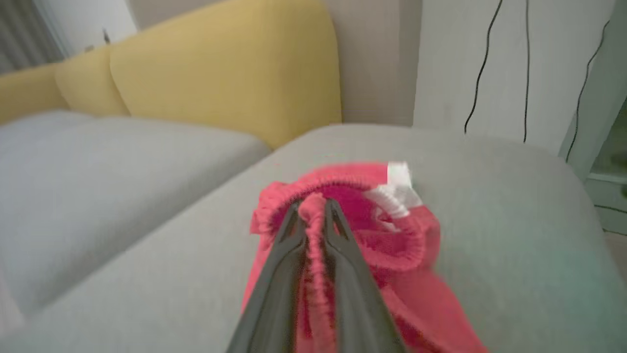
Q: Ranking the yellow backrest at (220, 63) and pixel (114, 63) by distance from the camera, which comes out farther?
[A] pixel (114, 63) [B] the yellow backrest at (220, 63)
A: A
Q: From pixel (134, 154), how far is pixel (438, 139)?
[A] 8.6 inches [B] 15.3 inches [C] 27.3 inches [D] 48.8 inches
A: C
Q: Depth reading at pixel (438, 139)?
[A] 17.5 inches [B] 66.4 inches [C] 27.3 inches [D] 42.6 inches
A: A
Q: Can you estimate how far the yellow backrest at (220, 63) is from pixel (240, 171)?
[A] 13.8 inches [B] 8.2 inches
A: A
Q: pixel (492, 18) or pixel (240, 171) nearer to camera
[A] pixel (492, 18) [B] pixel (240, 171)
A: B
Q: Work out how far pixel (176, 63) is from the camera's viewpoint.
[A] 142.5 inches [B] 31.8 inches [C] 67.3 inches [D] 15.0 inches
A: B
